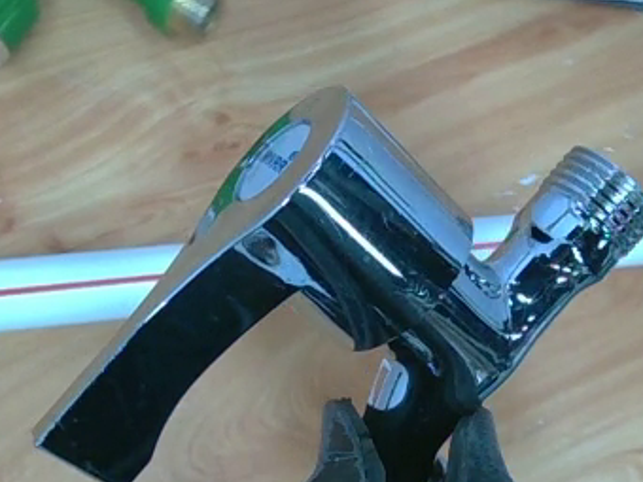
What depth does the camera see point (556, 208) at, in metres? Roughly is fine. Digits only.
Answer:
0.13
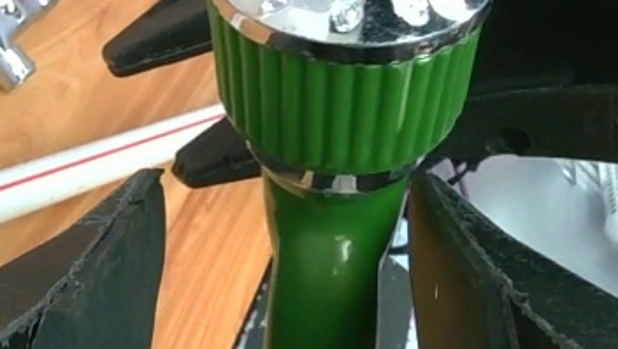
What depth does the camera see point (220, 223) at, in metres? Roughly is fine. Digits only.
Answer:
0.49
